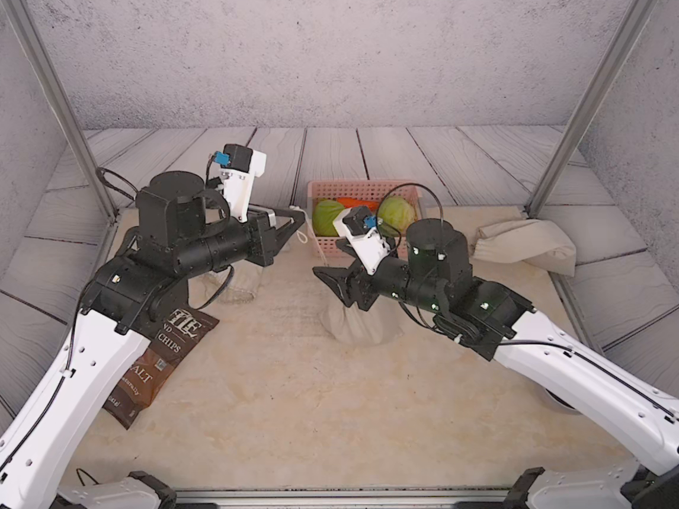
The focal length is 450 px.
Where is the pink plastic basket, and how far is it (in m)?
(396, 203), 1.136 m
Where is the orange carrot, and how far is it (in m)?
(348, 202), 1.232 m
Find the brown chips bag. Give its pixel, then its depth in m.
(184, 332), 0.955 m
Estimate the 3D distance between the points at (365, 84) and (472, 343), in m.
0.673
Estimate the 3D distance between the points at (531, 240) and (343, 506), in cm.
72.4
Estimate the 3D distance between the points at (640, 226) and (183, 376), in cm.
97.2
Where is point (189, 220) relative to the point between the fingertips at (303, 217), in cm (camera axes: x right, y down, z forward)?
-12.1, 1.1, -15.1
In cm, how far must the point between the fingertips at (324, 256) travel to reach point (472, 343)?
26.4
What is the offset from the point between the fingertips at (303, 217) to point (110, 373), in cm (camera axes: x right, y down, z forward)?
-18.7, 16.0, -18.9
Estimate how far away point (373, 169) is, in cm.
117.6
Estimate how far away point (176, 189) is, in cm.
46.0
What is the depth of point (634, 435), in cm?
42.9
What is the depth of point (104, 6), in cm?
87.4
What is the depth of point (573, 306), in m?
1.088
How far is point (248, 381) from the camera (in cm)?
92.7
